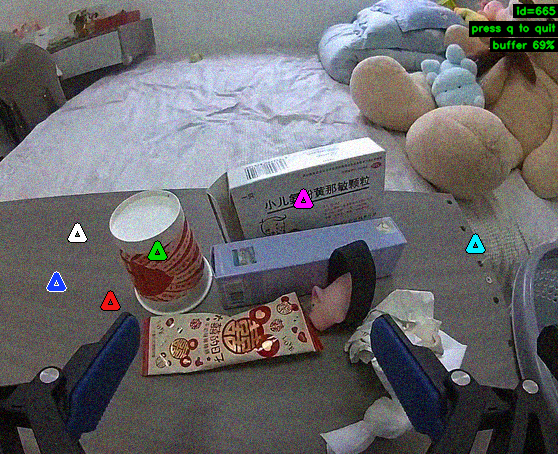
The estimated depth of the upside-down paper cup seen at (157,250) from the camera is 17.3 centimeters.
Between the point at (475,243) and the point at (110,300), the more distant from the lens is the point at (475,243).
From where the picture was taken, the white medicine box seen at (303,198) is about 21.8 centimeters away.
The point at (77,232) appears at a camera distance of 27.5 centimeters.
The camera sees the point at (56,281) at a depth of 22.6 centimeters.
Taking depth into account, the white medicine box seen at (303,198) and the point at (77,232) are 26.0 centimeters apart.
